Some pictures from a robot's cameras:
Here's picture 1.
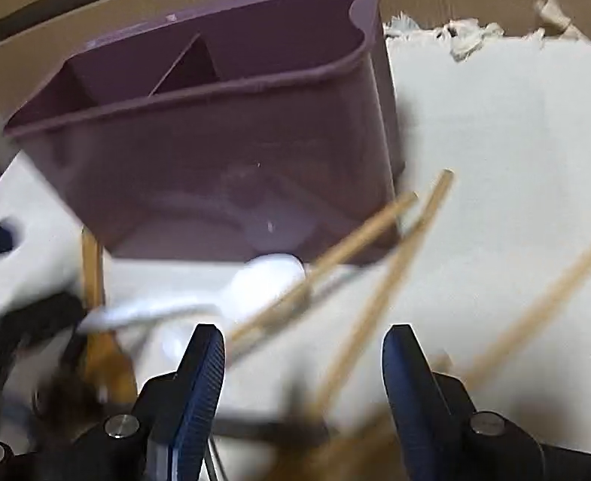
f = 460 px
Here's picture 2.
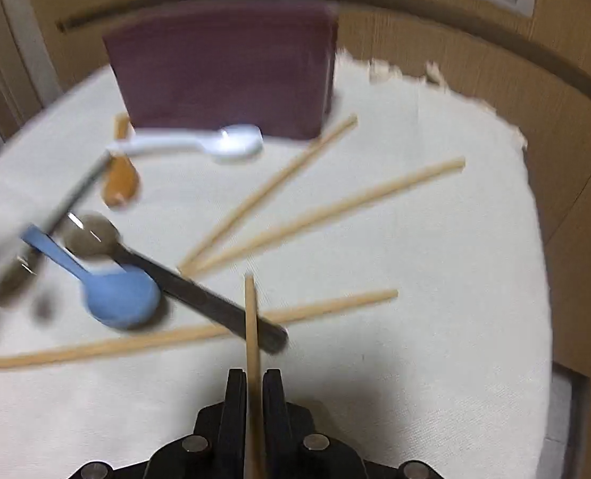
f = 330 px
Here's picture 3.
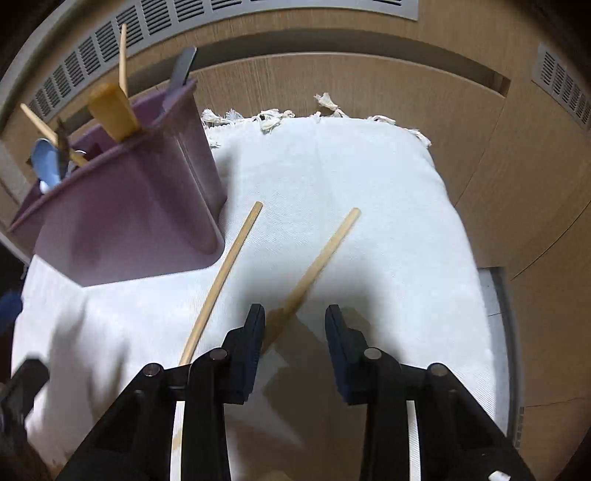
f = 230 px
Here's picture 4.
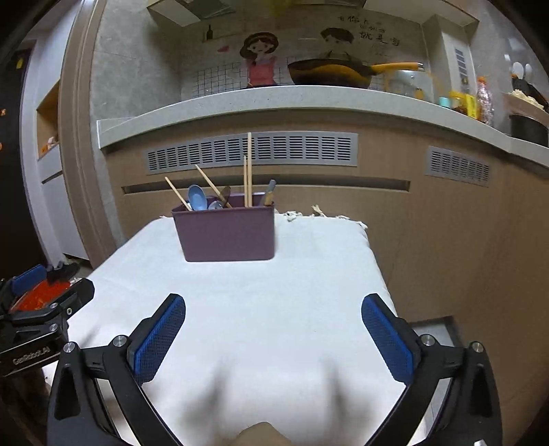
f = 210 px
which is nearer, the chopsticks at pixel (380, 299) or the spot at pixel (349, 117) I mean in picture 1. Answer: The spot at pixel (349, 117)
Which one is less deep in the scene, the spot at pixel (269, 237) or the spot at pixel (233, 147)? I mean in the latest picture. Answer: The spot at pixel (269, 237)
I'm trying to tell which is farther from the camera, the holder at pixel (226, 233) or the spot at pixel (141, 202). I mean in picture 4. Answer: The spot at pixel (141, 202)
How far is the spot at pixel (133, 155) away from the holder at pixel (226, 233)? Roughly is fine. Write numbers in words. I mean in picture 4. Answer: Four hundred sixty-five millimetres
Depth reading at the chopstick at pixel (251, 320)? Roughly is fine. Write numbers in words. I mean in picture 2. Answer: One hundred fifty-one millimetres
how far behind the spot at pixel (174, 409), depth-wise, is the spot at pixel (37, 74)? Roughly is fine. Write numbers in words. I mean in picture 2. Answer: Three hundred thirty-two millimetres
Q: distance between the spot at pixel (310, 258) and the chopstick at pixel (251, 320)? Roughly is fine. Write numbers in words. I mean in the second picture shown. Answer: Fifty-two millimetres
